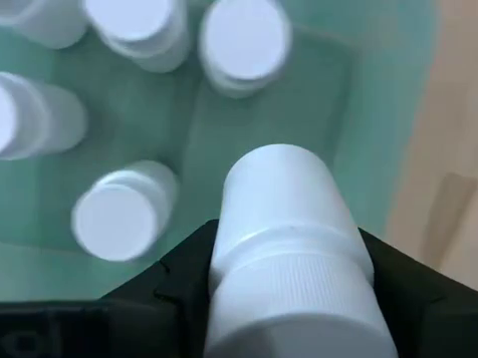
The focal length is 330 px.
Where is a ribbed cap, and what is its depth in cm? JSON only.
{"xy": [295, 299], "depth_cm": 5.8}
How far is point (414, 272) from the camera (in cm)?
7.1
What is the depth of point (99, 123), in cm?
21.2
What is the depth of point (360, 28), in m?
0.22
